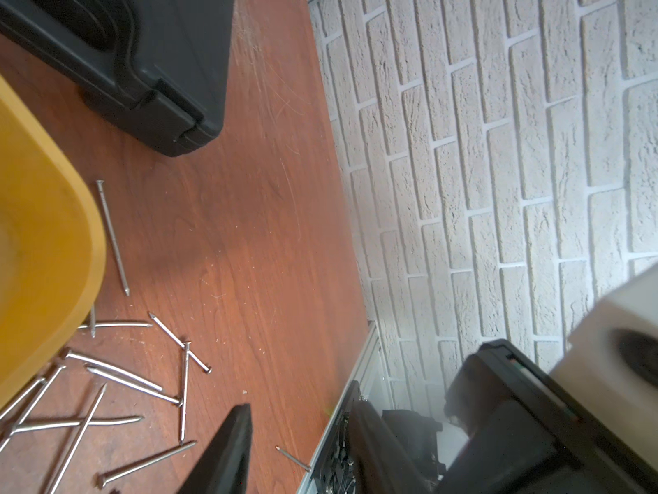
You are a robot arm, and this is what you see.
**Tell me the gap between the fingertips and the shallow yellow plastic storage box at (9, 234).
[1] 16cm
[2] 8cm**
[1]

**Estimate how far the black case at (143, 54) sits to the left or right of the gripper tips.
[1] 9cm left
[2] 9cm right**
[1]

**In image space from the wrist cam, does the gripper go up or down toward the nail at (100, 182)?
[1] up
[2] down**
[1]

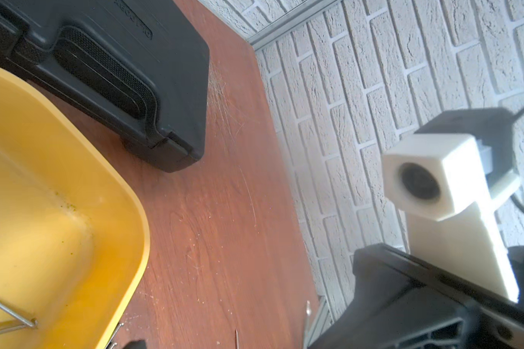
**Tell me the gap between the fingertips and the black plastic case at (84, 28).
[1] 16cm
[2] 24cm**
[2]

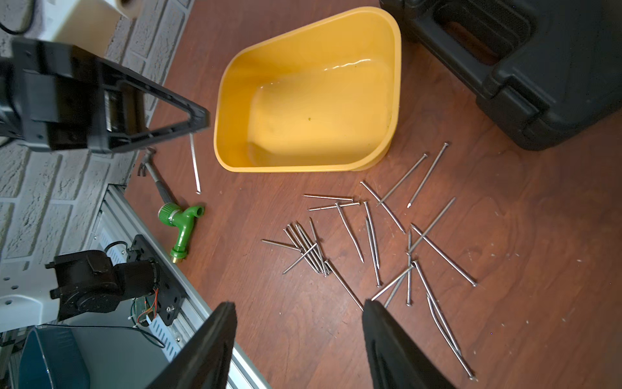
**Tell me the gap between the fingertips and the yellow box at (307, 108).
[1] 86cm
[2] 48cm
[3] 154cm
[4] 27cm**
[4]

